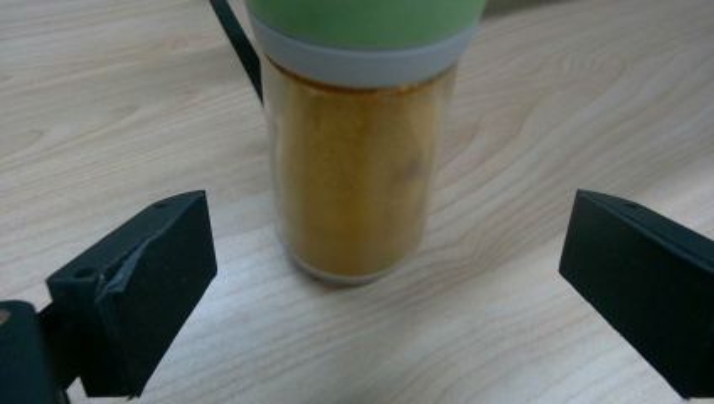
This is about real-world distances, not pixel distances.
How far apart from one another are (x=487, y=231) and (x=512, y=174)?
45 millimetres

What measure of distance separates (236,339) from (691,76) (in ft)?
1.17

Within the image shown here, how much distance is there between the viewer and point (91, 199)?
18.7 centimetres

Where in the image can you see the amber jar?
(357, 169)

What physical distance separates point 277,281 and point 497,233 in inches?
4.39

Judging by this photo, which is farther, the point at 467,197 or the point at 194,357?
the point at 467,197

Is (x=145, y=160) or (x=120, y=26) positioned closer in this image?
(x=145, y=160)

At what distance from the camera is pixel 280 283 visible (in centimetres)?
16.6

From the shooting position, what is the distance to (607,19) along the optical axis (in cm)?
32.2

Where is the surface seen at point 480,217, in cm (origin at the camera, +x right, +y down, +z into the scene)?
(6.4, 0.8, 19.1)

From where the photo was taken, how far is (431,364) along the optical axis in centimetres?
14.9

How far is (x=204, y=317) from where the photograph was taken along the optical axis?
155mm

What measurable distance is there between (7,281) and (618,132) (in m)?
0.34

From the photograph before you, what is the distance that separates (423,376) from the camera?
0.15 m

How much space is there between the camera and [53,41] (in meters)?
0.26

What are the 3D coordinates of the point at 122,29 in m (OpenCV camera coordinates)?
(-0.179, -0.132, 0.275)

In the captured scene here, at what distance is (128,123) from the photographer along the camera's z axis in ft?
0.72

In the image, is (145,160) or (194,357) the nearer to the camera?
(194,357)
